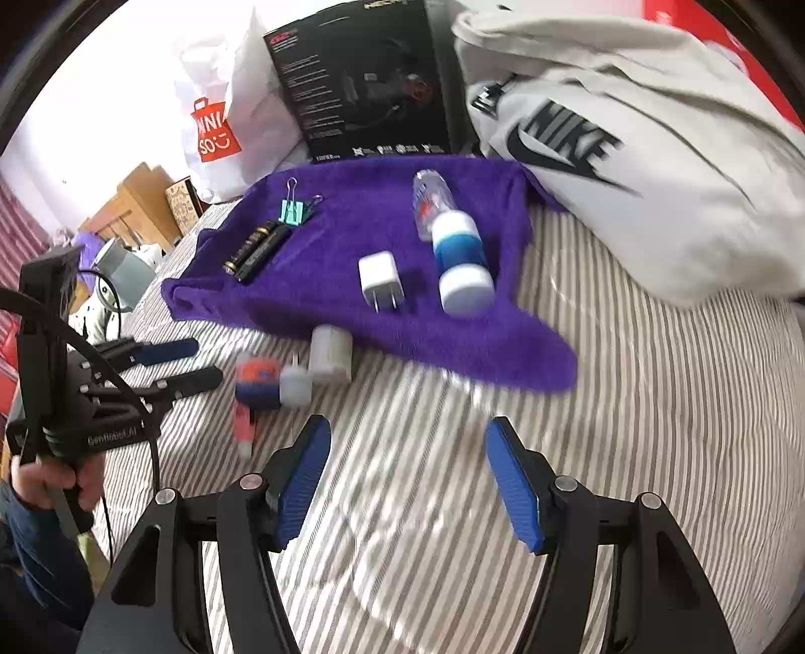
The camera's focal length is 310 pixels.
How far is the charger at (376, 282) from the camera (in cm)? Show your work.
Actual span ≈ 2.7 cm
Edges: (361, 287), (399, 277)
Apparent span = √((399 - 361)² + (287 - 277)²) = 39 px
Depth = focal length × actual span / apparent span = 310 × 2.7 / 39 = 21.5 cm
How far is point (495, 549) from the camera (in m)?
0.136
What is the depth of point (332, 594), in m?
0.135
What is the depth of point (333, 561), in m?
0.147
